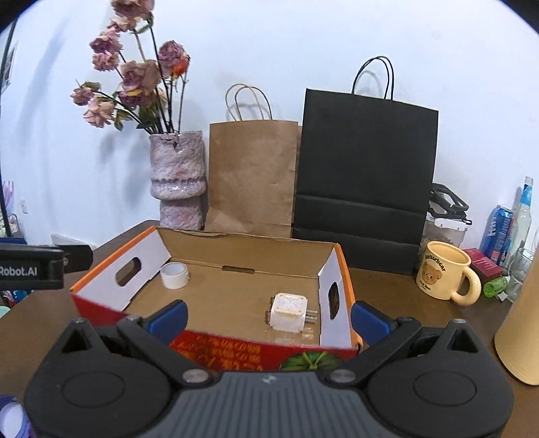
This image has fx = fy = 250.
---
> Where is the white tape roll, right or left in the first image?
left
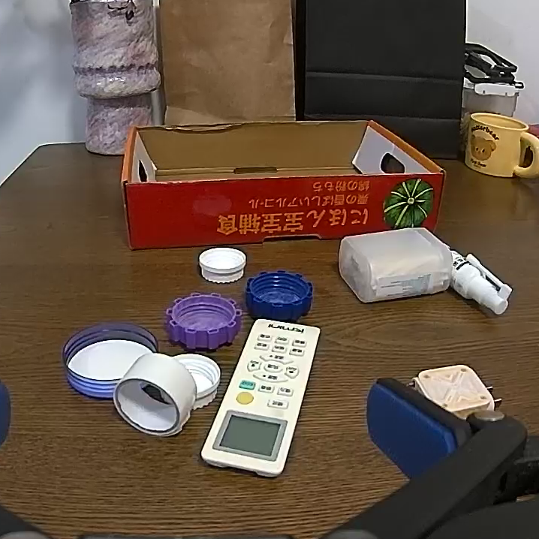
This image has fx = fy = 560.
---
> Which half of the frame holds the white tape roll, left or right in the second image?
left
